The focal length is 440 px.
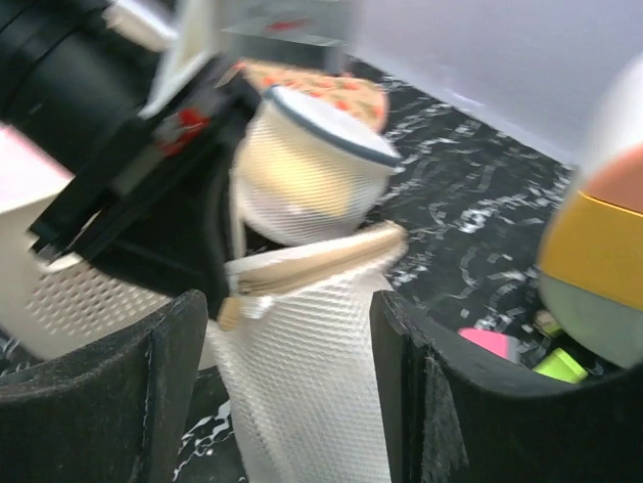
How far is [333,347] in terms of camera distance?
0.742 ft

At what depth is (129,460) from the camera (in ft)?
0.257

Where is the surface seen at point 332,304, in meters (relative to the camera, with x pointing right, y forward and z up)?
(0.005, 0.221, -0.031)

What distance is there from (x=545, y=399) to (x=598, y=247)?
320 millimetres

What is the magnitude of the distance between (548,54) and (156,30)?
0.479 m

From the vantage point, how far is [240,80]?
175mm

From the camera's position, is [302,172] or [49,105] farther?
[302,172]

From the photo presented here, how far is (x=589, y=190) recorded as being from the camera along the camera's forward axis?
0.974ft

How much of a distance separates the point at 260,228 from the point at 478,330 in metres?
0.235

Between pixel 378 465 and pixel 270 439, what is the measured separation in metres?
0.065

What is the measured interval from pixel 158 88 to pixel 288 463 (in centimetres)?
22.1

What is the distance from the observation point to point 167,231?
0.646ft

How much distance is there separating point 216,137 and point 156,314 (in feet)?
0.234

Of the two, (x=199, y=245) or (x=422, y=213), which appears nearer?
(x=199, y=245)

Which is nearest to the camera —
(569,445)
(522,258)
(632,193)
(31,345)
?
(569,445)

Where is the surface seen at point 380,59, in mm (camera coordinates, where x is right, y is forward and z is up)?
(105, 798, 325)

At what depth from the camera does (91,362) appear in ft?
0.265

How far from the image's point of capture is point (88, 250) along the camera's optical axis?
0.622 ft

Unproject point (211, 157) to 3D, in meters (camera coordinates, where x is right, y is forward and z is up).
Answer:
(-0.042, 0.166, 0.032)

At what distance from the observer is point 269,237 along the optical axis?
46.7 centimetres

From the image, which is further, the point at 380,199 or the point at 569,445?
the point at 380,199

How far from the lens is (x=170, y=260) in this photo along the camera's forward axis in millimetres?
206

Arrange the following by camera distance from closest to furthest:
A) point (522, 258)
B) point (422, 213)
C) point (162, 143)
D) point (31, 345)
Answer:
point (162, 143), point (31, 345), point (522, 258), point (422, 213)
